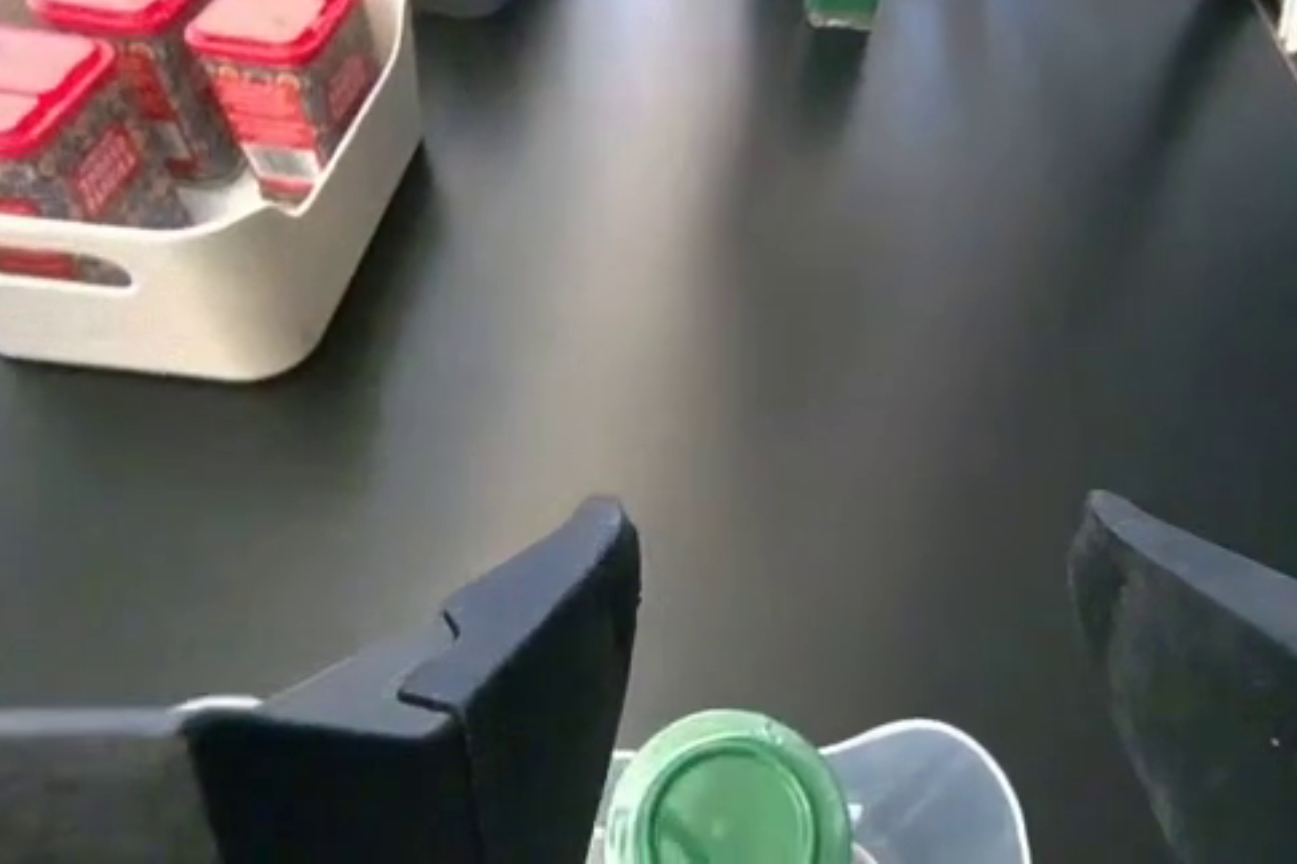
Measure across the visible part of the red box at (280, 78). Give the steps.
True size ≈ 6.6 cm
Opposite edges: (221, 108), (370, 34)
Apparent size = √((370 - 221)² + (108 - 34)²) = 166 px
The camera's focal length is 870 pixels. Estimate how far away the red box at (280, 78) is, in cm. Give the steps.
Depth = focal length × true size / apparent size = 870 × 6.6 / 166 = 34.6 cm
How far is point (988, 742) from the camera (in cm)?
28.2
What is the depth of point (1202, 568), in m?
0.08
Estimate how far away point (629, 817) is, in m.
0.15
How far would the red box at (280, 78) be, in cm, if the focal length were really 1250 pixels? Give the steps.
Depth = focal length × true size / apparent size = 1250 × 6.6 / 166 = 49.7 cm
